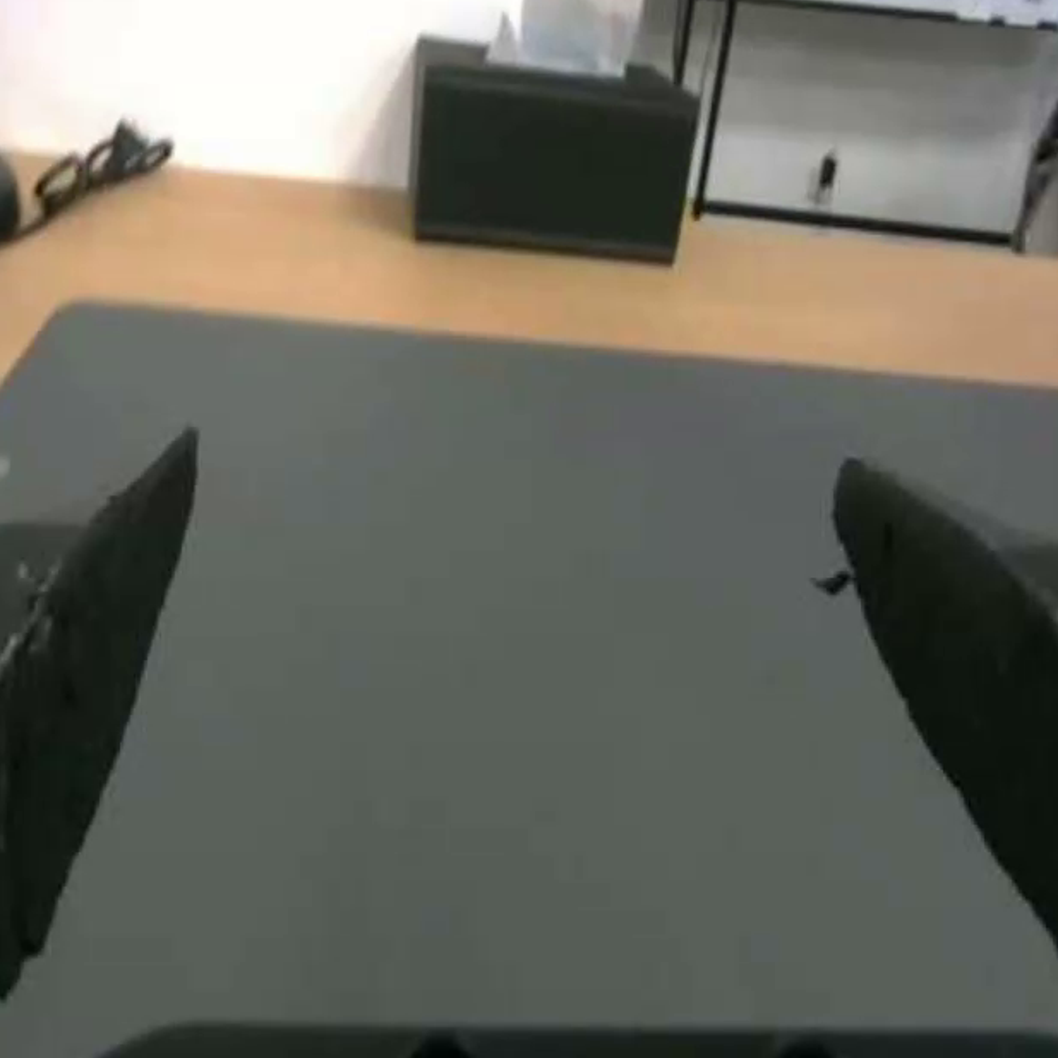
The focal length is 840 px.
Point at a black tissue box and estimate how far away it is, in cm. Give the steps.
Position in the image: (527, 158)
Opposite edges: (412, 137), (689, 164)
Apparent span = √((689 − 412)² + (164 − 137)²) = 278 px
Real span ≈ 20.8 cm
Distance from the camera = focal length × real span ÷ apparent span = 840 × 20.8 ÷ 278 = 62.8 cm
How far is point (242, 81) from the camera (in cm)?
70.3
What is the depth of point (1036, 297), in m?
0.695
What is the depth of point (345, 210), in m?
0.678
